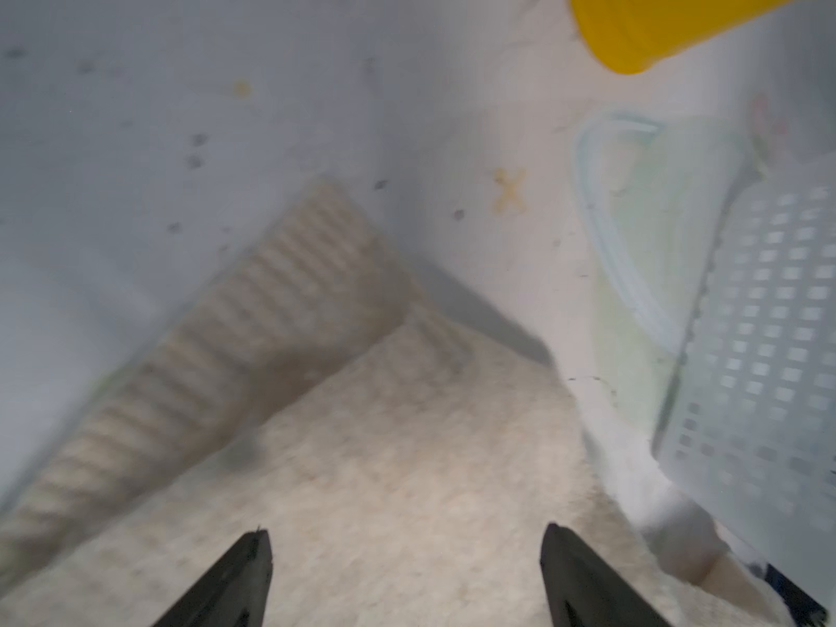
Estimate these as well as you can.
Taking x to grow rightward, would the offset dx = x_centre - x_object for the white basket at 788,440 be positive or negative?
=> negative
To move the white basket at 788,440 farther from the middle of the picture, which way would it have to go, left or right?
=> right
